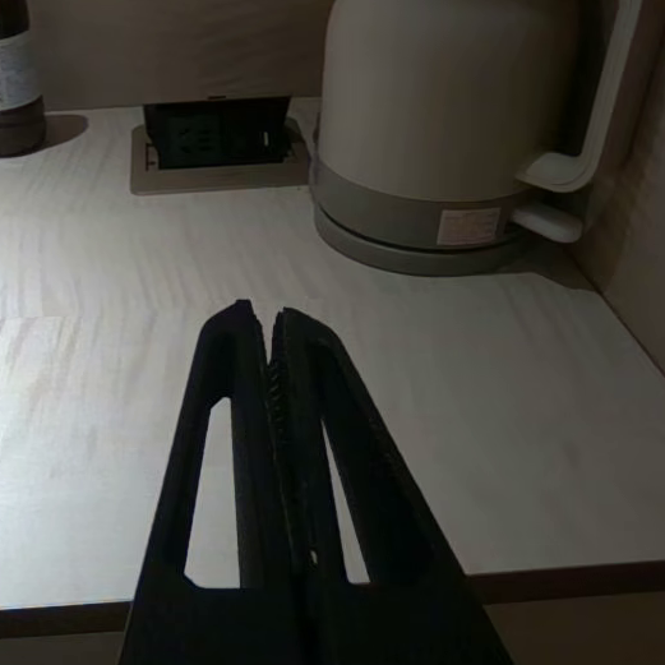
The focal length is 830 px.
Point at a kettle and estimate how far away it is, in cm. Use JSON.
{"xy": [452, 40], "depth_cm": 41.7}
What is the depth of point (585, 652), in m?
0.363
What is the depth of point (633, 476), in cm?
37.0
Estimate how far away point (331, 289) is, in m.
0.489
